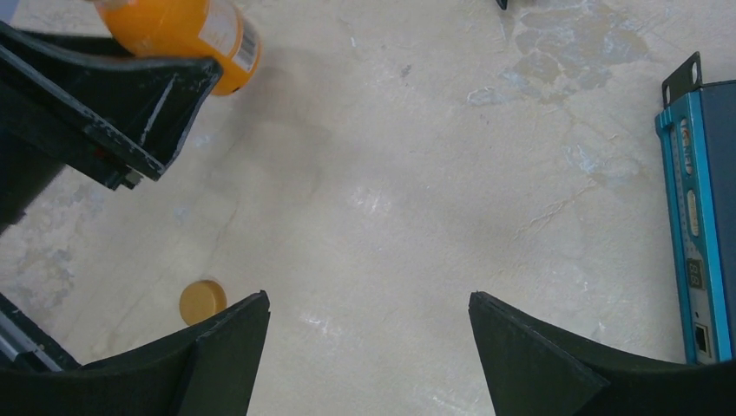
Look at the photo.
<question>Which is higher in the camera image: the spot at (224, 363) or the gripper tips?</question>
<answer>The gripper tips.</answer>
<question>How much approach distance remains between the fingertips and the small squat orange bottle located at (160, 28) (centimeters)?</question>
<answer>14.5</answer>
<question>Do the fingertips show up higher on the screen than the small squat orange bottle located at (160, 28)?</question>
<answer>No.</answer>
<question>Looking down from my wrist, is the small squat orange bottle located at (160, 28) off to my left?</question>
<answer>Yes.</answer>
